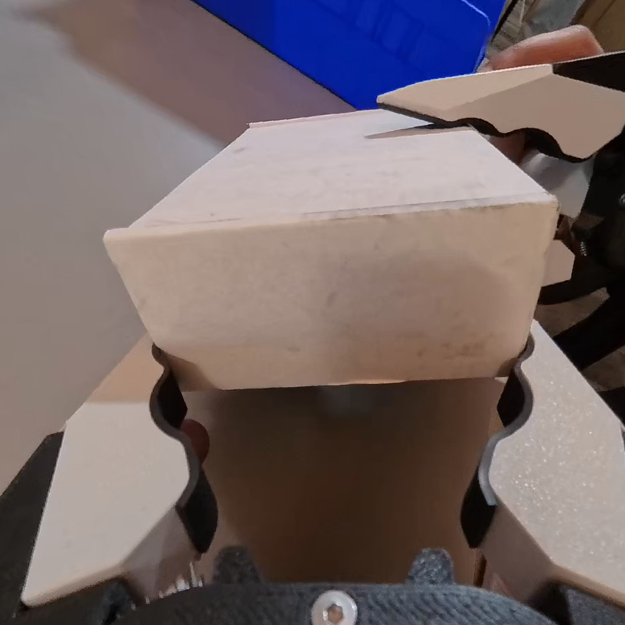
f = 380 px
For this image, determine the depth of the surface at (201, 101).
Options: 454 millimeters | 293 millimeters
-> 293 millimeters
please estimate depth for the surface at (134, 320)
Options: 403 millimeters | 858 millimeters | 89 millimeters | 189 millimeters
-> 189 millimeters
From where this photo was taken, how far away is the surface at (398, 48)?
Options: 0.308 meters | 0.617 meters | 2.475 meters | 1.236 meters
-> 0.308 meters
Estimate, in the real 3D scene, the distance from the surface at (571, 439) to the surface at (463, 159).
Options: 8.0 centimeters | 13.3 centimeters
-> 8.0 centimeters
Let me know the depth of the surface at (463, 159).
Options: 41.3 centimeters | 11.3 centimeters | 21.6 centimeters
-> 11.3 centimeters
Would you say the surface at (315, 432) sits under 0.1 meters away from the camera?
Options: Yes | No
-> No
